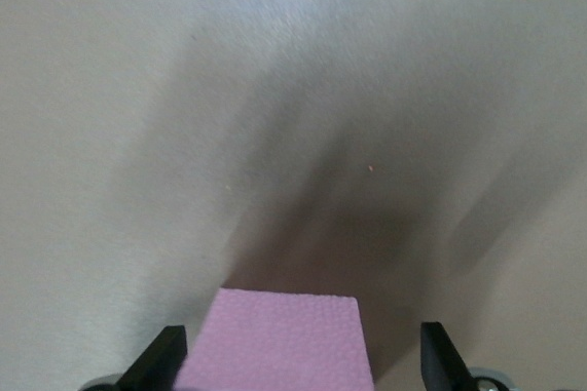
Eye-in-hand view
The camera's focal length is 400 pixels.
- How far away is the pink block at (279,351) from the hand's fingertips, in cm?
= 3.4
